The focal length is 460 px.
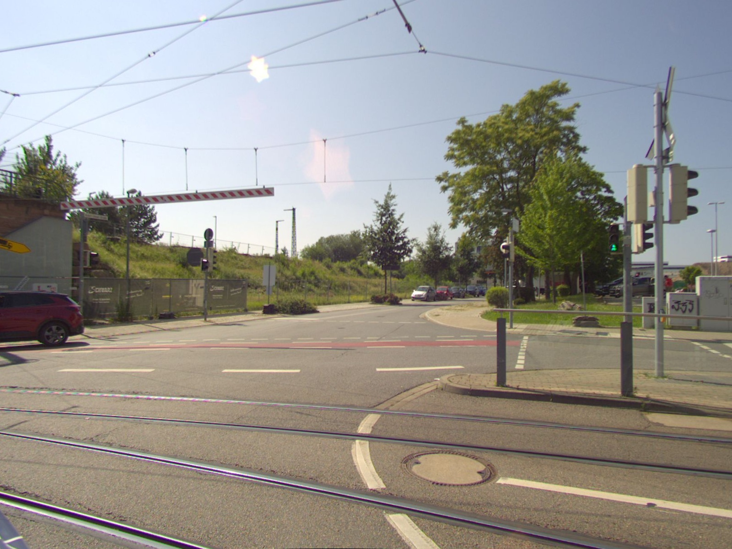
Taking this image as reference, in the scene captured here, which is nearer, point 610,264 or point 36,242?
point 36,242

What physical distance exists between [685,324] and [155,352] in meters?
15.3

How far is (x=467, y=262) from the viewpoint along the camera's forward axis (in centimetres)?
6551

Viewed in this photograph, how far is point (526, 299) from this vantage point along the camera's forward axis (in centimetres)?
3105

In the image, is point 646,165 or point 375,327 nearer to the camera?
point 646,165

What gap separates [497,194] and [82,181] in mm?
33382

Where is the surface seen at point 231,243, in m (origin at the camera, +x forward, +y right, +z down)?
(57.84, -17.28, -3.89)

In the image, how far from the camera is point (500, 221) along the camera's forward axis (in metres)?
32.6

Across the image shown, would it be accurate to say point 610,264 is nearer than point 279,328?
No

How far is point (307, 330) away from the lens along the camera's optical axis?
55.1 feet

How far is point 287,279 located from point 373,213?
49.1 ft

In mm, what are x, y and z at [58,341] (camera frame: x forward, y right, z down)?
(12642, -8865, 1874)

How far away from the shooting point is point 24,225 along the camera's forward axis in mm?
20106

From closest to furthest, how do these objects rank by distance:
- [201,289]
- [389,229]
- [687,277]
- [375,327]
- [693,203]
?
[693,203]
[375,327]
[201,289]
[389,229]
[687,277]

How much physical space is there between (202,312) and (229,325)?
5.78 meters

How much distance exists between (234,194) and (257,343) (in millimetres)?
4422

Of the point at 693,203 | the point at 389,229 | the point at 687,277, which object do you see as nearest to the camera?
the point at 693,203

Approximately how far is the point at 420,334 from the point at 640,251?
673 cm

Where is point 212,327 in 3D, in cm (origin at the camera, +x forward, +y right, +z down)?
(1948, -669, 224)

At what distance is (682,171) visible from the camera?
7199 millimetres

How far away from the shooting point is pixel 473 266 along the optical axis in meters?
66.8

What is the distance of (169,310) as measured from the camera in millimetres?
22648

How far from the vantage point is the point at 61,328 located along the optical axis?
1262 centimetres
